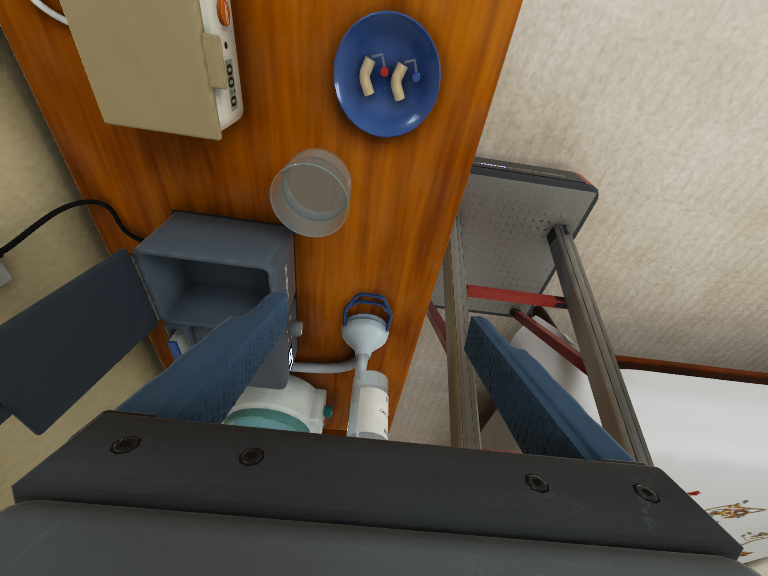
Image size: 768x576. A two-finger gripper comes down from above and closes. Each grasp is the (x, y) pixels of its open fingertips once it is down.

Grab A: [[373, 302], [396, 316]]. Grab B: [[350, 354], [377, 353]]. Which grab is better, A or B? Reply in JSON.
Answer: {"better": "B", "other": "slips"}

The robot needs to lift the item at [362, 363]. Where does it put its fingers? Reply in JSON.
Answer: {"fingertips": [[347, 347], [378, 351]]}

